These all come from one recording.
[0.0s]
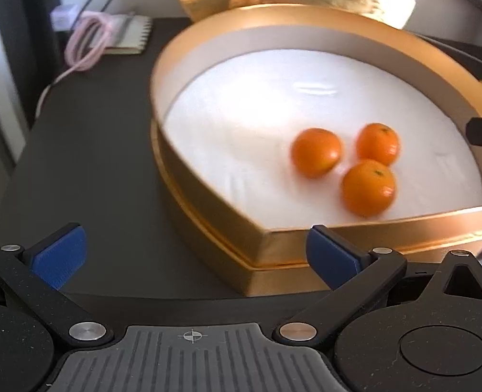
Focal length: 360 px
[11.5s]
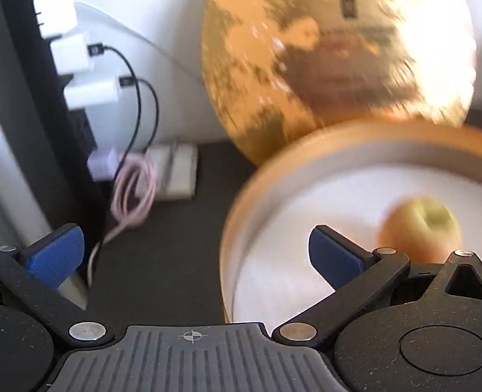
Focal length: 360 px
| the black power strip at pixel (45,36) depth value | 332 mm |
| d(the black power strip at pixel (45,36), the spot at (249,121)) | 265 mm |
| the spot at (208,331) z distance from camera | 65 mm |
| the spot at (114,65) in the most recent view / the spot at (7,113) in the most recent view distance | 187 mm |
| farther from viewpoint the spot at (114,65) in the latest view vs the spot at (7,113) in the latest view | the spot at (114,65) in the latest view |
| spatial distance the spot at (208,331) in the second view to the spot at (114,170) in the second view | 414 mm |
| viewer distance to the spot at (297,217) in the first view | 286 mm |
